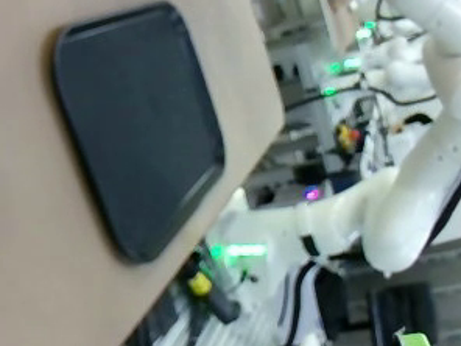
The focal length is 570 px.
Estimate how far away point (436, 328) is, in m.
3.133
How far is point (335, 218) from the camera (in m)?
1.019
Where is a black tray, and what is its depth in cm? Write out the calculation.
Position in the image: (128, 77)
Opposite edges: (107, 17), (178, 230)
Apparent span = √((178 - 107)² + (230 - 17)²) = 225 px
True span ≈ 26.0 cm
Depth = focal length × true span / apparent span = 570 × 26.0 / 225 = 65.9 cm
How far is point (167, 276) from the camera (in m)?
0.642
